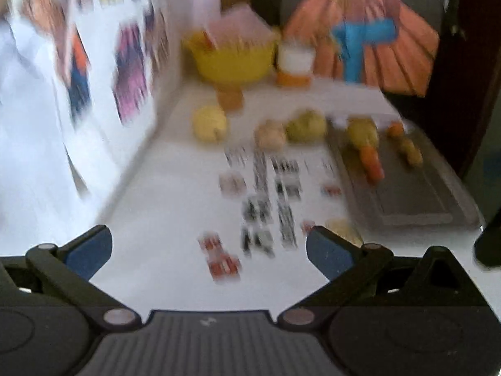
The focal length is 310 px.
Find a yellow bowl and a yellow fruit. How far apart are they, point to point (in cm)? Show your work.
Yellow bowl: at (230, 64), depth ≈ 58.1 cm
Yellow fruit: at (210, 123), depth ≈ 42.4 cm
Offset in the image plane ≈ 14.0 cm
Depth offset = 58.1 - 42.4 = 15.7 cm
Straight-line distance = √(offset in the image plane² + depth offset²) = √(14.0² + 15.7²) = 21.0 cm
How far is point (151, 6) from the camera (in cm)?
35.8
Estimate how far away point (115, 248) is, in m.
0.281
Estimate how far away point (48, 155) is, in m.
0.214
